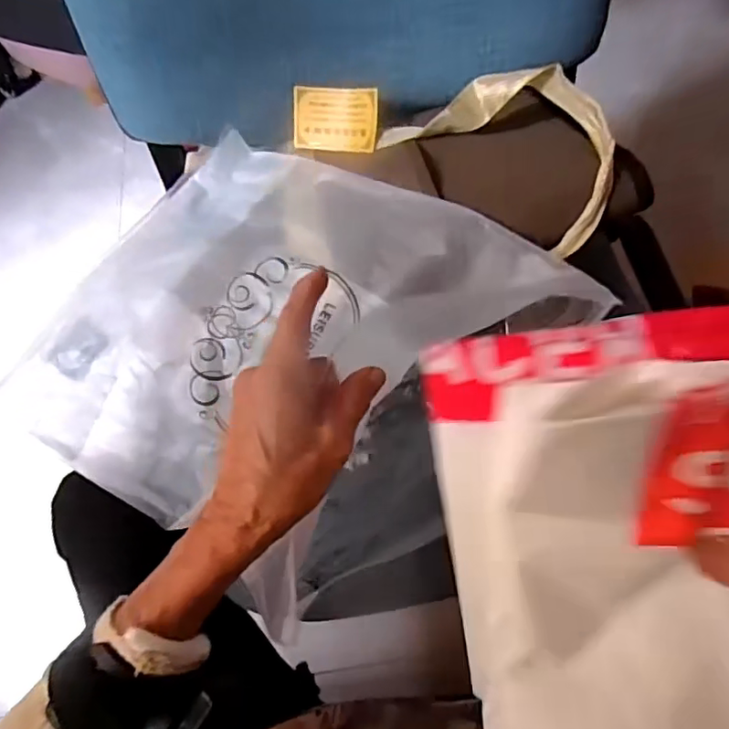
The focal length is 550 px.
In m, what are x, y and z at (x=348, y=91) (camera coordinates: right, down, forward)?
(-0.015, -0.253, 0.511)

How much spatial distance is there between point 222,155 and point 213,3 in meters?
0.125

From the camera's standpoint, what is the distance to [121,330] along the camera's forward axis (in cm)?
44.9

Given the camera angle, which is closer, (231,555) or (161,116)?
(231,555)

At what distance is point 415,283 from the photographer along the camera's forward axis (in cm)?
40.4

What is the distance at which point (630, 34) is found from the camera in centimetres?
153.8

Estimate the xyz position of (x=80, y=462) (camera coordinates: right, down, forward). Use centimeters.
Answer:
(-23.4, 8.1, 45.5)

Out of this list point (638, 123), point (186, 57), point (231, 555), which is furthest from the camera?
point (638, 123)

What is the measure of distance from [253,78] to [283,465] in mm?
395

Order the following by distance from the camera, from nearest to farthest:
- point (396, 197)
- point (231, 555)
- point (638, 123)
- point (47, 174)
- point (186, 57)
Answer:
1. point (231, 555)
2. point (396, 197)
3. point (186, 57)
4. point (47, 174)
5. point (638, 123)

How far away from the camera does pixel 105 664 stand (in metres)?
0.242

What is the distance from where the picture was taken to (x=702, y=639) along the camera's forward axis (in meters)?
0.249

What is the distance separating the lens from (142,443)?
0.457m

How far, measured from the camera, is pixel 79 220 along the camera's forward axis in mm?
1322

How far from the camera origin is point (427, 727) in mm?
376

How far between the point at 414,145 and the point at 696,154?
4.734 ft

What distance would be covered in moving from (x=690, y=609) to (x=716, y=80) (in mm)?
1681

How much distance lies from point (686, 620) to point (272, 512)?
19.6cm

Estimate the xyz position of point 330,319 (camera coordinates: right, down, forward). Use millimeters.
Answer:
(-26, -34, 417)

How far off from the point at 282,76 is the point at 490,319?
0.308 meters

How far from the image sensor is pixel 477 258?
15.50 inches

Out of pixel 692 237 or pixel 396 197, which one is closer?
pixel 396 197
